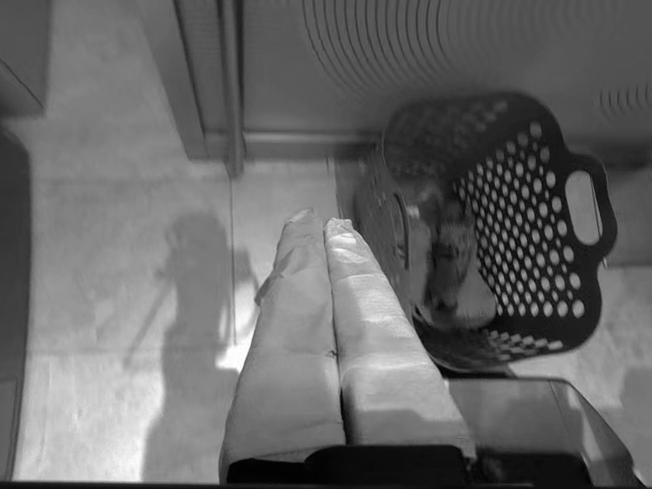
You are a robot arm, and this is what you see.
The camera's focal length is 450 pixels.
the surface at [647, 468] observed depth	102.7 centimetres
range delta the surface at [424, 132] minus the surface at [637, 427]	-25.0 centimetres
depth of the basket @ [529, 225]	78.5 centimetres
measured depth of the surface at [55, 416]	79.5 centimetres
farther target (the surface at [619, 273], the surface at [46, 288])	the surface at [619, 273]
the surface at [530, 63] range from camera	64.6 centimetres
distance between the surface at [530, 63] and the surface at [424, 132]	19.4 centimetres
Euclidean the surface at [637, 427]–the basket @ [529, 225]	61.1 centimetres
